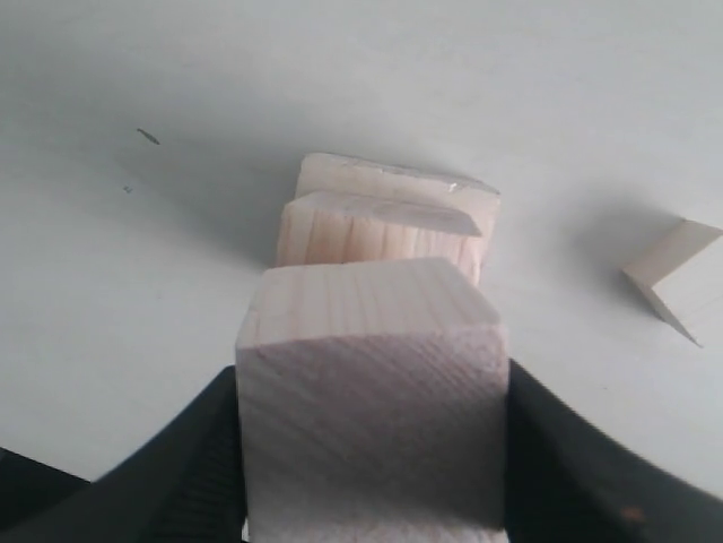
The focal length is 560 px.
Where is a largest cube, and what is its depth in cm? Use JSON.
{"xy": [373, 364], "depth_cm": 9.7}
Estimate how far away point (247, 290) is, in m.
0.314
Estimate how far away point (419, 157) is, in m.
0.290
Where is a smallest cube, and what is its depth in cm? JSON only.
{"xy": [679, 274], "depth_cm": 25.0}
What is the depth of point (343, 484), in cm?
7.4
